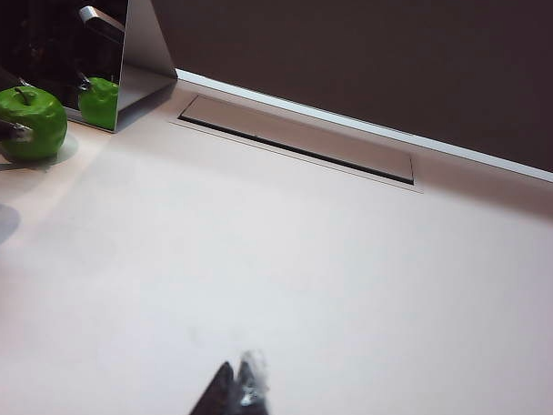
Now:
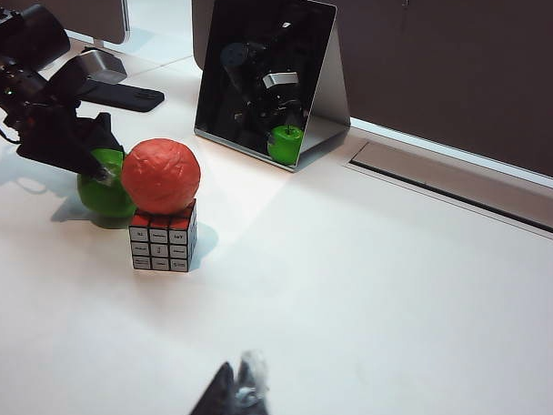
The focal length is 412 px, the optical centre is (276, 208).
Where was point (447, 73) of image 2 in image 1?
[266, 21]
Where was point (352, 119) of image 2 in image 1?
[178, 71]
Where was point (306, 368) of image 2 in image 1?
[137, 345]
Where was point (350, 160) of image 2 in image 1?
[179, 116]
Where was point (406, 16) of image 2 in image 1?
out of view
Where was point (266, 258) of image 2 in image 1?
[85, 234]
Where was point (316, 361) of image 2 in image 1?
[149, 336]
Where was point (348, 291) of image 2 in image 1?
[182, 255]
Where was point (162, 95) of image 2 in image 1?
out of view
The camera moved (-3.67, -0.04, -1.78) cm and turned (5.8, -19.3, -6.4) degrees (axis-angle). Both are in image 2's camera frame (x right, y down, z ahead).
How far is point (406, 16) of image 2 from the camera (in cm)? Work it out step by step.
Same point in image 1: out of view, so can't triangulate
Depth ≈ 64.2 cm
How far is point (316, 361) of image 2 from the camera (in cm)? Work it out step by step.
Same point in image 1: (149, 336)
Lens distortion: small
Without the rotation = (149, 336) rotated by (-5.8, 19.3, 6.4) degrees = (274, 369)
Parallax in x = 274 − 316 = -42 px
Pixels from centre = 274 − 276 = -2 px
Depth = (focal length × move right − pixels from centre × move ahead) / parallax = (412 × (-3.67) − (-2) × (-1.78)) / (-42) = (-1512.04 − 3.56) / (-42) = -1515.6 / (-42) = 36.1 cm
